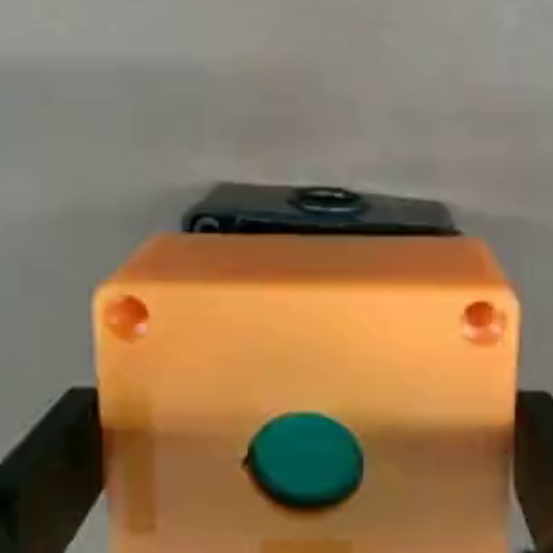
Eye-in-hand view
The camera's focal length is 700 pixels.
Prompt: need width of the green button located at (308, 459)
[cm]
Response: 2.2

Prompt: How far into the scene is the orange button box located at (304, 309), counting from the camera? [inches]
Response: 5.0

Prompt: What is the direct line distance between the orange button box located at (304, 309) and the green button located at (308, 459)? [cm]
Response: 2.9

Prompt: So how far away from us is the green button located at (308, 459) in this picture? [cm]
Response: 12.9

